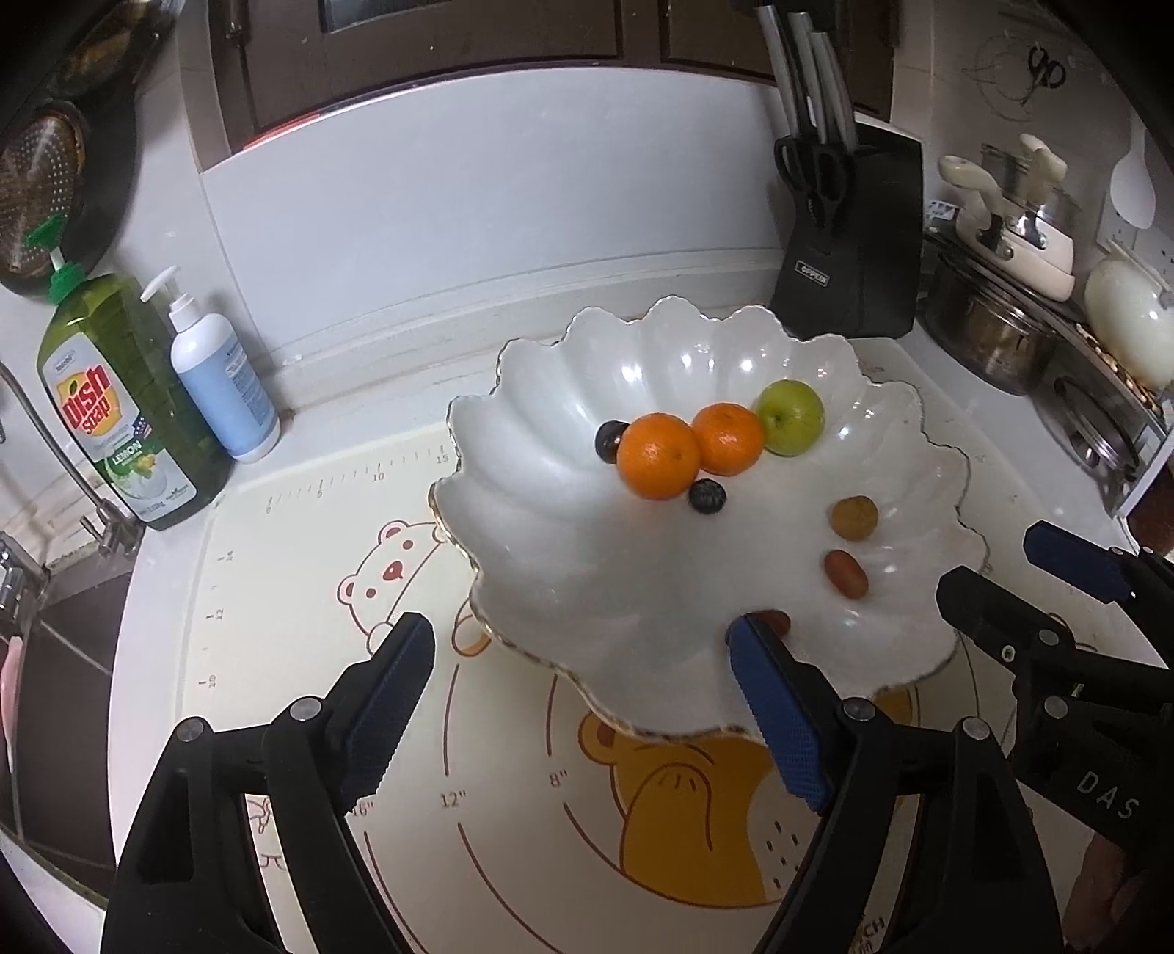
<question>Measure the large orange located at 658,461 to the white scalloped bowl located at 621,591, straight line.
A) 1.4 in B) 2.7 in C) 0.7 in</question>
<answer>B</answer>
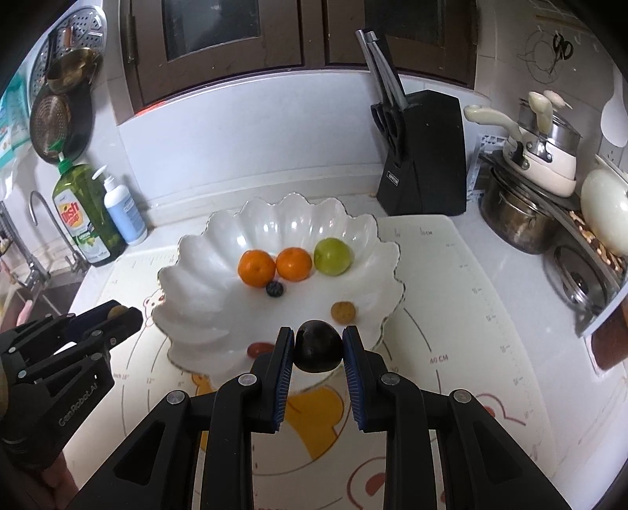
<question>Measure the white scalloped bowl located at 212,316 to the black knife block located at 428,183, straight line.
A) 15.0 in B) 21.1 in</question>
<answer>A</answer>
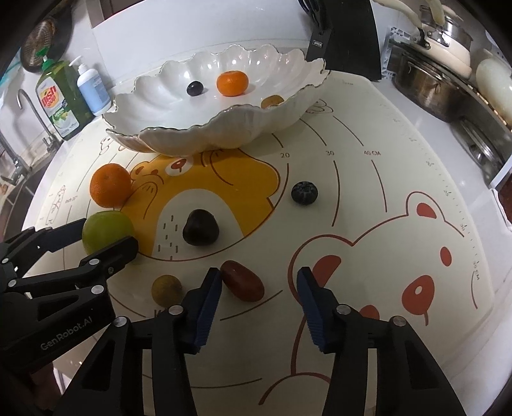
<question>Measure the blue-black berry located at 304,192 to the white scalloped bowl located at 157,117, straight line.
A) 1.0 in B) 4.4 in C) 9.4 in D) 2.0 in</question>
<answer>C</answer>
